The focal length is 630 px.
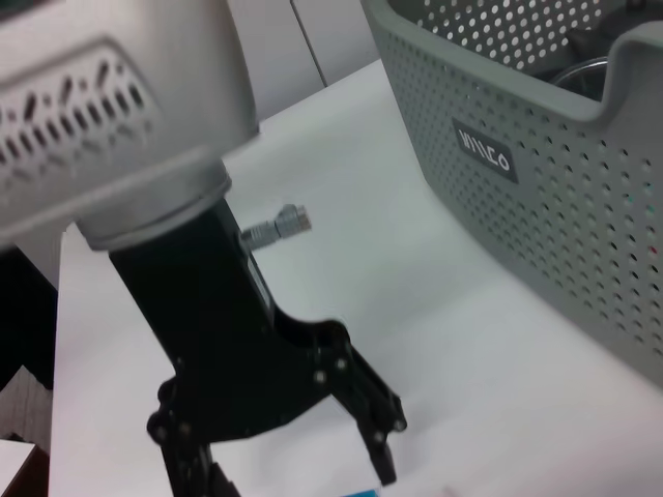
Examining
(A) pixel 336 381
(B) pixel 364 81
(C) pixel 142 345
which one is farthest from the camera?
(B) pixel 364 81

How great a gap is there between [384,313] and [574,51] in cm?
26.1

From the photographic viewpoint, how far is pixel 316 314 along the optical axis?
0.420m

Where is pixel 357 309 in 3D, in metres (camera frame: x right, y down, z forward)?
(0.013, 0.037, 0.409)

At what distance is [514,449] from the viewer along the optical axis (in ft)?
0.984

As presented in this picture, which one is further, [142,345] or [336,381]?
[142,345]

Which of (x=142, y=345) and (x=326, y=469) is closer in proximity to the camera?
(x=326, y=469)

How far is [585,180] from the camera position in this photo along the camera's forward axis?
0.818ft

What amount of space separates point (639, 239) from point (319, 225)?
0.950 feet

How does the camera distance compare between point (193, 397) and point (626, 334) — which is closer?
point (193, 397)

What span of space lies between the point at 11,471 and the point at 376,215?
1.752 ft

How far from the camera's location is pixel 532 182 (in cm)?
28.5

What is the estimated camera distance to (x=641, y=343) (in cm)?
28.4

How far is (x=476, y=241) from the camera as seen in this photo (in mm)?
414

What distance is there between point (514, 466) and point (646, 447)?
5.8cm

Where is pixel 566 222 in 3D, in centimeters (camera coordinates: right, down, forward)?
(10.0, -1.3, 27.8)

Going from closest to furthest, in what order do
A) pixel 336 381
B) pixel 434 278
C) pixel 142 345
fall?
pixel 336 381 < pixel 434 278 < pixel 142 345

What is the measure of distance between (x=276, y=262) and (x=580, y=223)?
0.261 metres

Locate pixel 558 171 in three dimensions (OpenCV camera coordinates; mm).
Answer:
(91, -33, 261)

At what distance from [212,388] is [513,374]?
0.551ft

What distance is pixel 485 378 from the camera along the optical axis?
335 mm

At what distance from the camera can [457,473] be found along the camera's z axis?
0.988ft

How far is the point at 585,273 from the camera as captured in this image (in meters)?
0.290
